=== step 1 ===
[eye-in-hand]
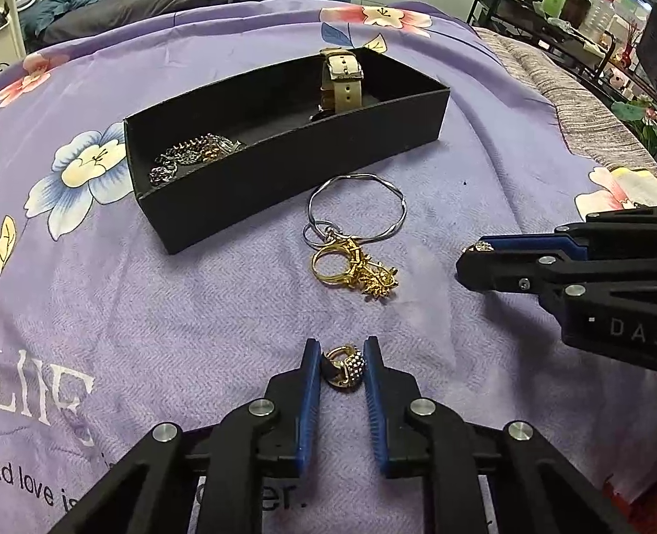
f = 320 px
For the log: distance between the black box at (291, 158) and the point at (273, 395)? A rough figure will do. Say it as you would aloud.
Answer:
eleven centimetres
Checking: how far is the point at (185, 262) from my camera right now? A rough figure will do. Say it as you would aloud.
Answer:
fifteen centimetres
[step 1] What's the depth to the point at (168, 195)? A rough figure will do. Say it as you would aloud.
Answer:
thirteen centimetres
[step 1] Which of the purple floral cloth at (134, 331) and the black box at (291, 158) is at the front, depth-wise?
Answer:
the purple floral cloth
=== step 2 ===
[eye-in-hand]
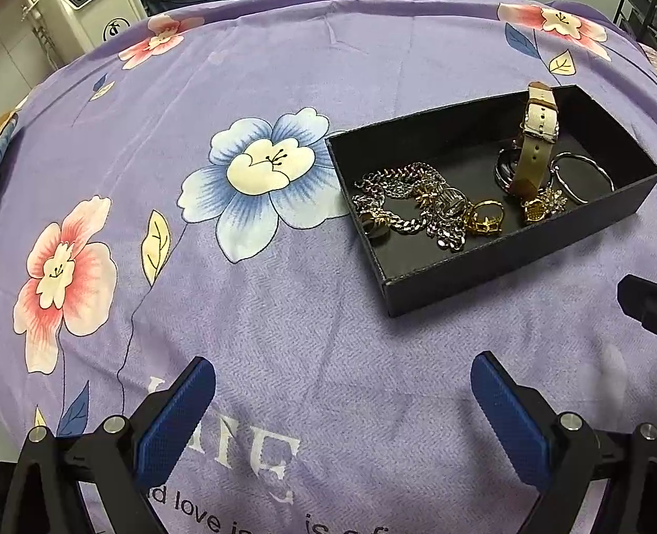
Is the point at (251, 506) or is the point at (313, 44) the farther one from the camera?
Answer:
the point at (313, 44)
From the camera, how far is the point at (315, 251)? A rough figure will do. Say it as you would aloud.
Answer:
eighteen centimetres
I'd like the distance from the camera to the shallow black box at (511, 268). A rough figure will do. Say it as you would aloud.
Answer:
fourteen centimetres
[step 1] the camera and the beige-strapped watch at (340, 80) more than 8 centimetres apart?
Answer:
yes
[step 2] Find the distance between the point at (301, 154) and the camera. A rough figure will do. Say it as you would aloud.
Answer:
twenty-two centimetres
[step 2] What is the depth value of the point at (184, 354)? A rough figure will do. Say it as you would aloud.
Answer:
sixteen centimetres
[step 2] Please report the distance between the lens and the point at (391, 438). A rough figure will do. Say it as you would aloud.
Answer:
thirteen centimetres
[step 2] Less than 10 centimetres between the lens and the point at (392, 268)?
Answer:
no
